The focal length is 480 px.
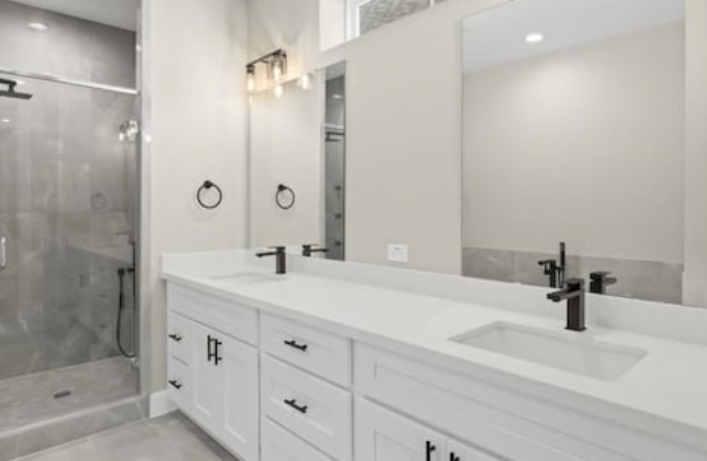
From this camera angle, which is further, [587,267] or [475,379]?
[587,267]

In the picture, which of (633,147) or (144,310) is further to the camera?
(144,310)

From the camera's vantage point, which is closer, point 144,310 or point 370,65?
point 370,65

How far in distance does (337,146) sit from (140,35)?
1.36 meters

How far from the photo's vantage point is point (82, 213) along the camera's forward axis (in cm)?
320

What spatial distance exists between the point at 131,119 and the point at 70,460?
192 centimetres

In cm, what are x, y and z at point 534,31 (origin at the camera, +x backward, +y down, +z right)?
(-178, -75, 68)

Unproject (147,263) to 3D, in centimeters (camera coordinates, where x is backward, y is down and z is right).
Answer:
(-288, 19, -121)

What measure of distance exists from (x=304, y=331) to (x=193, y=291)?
40.7 inches

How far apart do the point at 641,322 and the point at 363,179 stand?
1.40m

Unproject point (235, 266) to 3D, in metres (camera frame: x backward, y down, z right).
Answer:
(-3.22, 0.23, -0.78)

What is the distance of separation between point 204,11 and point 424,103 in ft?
5.82

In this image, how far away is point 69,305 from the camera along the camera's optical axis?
3.24 metres

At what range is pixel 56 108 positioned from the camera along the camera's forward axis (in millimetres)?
2971

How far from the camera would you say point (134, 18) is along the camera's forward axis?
3627mm

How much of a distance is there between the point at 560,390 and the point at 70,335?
10.6ft

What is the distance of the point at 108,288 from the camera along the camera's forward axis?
3.19 m

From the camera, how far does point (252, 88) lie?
320 centimetres

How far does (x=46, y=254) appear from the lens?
10.4 feet

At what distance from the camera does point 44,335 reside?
10.5ft

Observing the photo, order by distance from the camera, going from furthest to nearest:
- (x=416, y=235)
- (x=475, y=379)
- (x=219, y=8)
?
(x=219, y=8), (x=416, y=235), (x=475, y=379)

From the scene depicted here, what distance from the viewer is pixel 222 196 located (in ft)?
10.4

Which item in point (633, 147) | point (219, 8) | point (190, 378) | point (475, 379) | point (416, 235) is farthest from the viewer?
point (219, 8)
